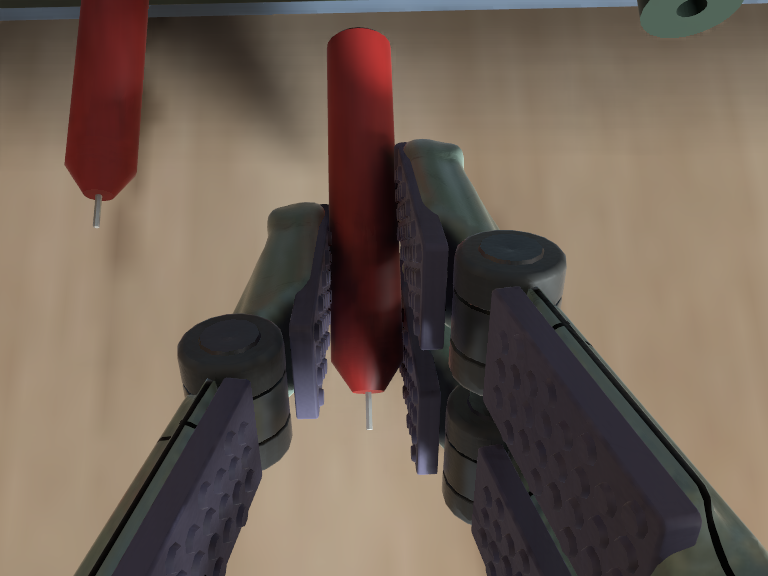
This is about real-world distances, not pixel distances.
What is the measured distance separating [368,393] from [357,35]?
74mm

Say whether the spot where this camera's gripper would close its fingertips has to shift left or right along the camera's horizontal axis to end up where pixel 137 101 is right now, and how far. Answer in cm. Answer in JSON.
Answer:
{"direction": "left", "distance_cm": 4.9}

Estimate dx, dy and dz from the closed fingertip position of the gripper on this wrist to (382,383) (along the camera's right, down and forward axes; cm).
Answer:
(0.3, 1.9, -0.5)

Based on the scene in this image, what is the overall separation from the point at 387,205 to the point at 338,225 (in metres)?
0.01

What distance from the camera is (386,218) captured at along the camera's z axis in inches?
5.16

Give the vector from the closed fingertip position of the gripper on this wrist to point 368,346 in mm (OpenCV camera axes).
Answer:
(1, 12, -8)

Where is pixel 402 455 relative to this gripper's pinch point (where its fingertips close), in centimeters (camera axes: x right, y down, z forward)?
(0.9, 4.7, 5.1)

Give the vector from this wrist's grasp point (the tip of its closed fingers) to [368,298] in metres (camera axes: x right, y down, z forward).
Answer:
(0.001, 0.004, -0.005)

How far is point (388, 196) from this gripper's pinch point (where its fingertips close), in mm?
17

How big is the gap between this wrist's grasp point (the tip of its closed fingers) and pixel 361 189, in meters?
0.02

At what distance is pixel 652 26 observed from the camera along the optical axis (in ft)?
0.52

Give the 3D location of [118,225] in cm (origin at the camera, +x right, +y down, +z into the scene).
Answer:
(-7.8, -1.8, 19.9)

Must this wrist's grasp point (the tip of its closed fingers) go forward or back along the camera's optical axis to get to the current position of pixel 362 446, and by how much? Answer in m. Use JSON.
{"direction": "forward", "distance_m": 0.052}

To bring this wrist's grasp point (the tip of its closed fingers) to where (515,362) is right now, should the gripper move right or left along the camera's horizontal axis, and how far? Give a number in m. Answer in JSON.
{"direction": "right", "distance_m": 0.019}

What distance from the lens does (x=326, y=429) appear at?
0.18 meters

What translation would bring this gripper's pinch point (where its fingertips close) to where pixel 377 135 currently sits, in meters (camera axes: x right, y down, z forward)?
(0.002, -0.029, 0.005)

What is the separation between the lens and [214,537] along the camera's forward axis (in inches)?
3.08

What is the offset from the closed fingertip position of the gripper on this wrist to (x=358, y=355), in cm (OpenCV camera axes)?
(-0.1, 1.4, -0.8)

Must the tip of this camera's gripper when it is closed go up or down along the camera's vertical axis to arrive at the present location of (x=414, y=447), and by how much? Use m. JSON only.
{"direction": "down", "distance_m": 0.029}
